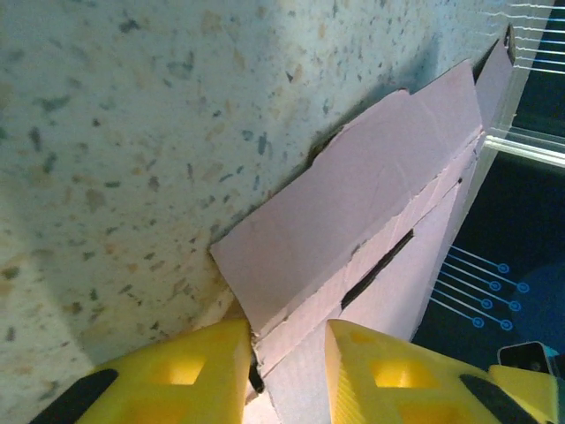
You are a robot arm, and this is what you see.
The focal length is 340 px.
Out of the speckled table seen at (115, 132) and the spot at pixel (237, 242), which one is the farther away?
spot at pixel (237, 242)
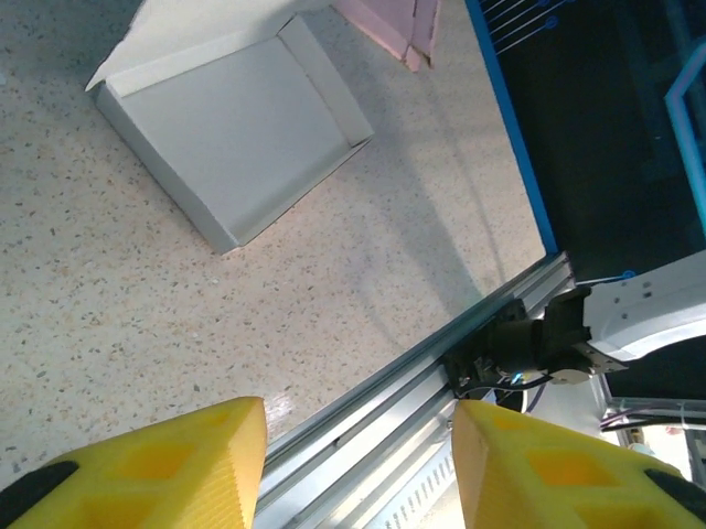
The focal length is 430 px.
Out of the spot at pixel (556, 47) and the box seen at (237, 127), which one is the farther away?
spot at pixel (556, 47)
